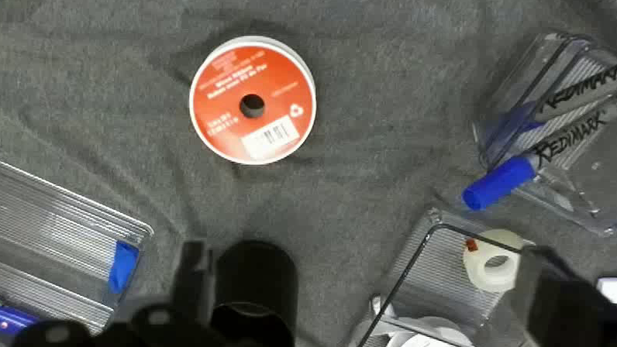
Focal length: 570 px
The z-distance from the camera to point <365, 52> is 456 mm.
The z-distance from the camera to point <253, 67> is 437 mm.
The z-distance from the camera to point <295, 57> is 432 mm.
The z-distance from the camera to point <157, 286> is 568 mm.
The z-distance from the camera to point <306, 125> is 455 mm.
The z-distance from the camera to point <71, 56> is 464 mm.
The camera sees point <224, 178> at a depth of 511 mm.
